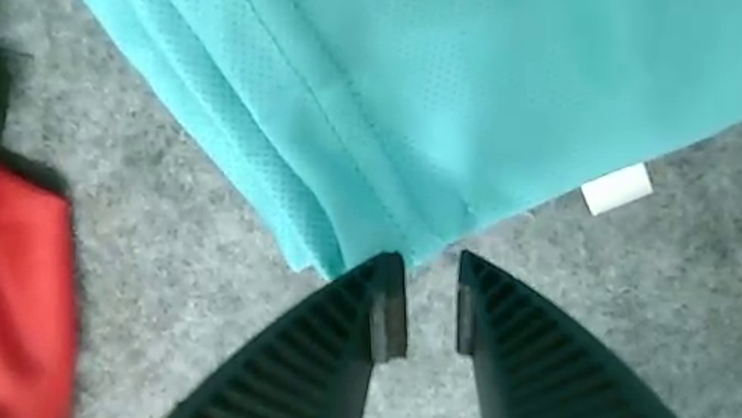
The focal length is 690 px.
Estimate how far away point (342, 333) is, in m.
0.109
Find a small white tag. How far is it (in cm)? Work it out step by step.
Position in the image: (618, 190)
Edge pixels: (585, 201), (648, 177)
Size in the image = √((648 − 585)² + (201 − 177)²) = 67 px
Actual size ≈ 1.4 cm
Distance from the camera = focal length × actual size / size in the image = 690 × 1.4 / 67 = 14.4 cm
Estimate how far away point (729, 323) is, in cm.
17.0
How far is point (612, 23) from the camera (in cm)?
13.2
